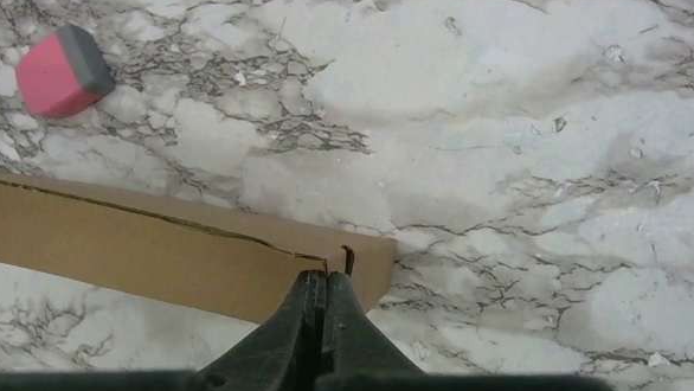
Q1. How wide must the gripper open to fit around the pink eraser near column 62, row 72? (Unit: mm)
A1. 55 mm wide.

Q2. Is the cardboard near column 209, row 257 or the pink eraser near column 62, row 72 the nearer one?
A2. The cardboard is in front.

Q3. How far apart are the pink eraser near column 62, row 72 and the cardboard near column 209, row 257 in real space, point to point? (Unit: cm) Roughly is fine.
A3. Estimated: 22 cm.

